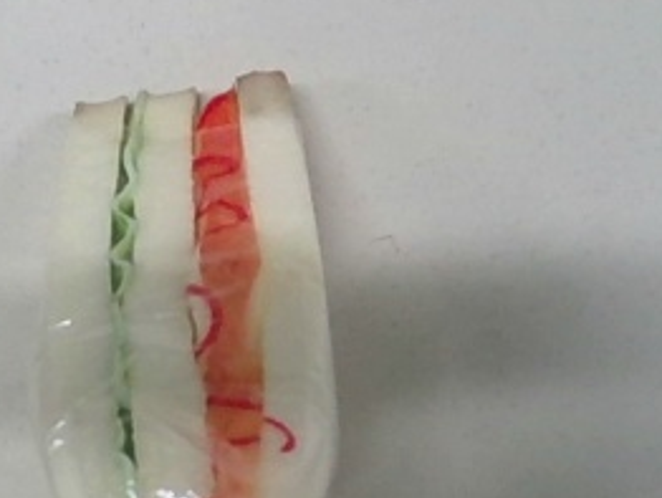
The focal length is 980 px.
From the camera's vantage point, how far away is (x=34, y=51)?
0.22 metres

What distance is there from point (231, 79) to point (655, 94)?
9.6 centimetres

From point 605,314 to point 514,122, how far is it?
0.05m

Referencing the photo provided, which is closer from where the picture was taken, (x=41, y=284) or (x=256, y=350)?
(x=256, y=350)

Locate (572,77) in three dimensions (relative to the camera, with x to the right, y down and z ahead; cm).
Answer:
(5.3, -3.8, 22.9)

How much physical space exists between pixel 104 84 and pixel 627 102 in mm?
117

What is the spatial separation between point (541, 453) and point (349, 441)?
47mm

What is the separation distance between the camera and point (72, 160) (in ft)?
0.66

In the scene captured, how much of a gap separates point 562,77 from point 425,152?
34 millimetres

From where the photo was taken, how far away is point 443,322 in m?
0.23

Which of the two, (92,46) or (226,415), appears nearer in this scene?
(226,415)

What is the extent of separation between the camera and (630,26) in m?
0.23

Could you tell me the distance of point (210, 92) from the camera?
0.724 ft

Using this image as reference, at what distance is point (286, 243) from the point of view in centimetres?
18.0

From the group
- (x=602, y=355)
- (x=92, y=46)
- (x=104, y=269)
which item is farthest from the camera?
(x=602, y=355)

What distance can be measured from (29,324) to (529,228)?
0.387 ft

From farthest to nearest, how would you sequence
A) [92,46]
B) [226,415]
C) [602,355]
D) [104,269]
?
1. [602,355]
2. [92,46]
3. [104,269]
4. [226,415]

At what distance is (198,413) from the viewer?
0.15 m

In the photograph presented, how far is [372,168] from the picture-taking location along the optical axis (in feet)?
0.74

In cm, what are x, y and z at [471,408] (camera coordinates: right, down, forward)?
(3.3, 3.9, 23.6)

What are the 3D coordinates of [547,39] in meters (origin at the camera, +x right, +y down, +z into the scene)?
(0.047, -0.046, 0.227)

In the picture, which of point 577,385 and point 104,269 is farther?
point 577,385

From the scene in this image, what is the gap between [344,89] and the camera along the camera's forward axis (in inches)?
8.81
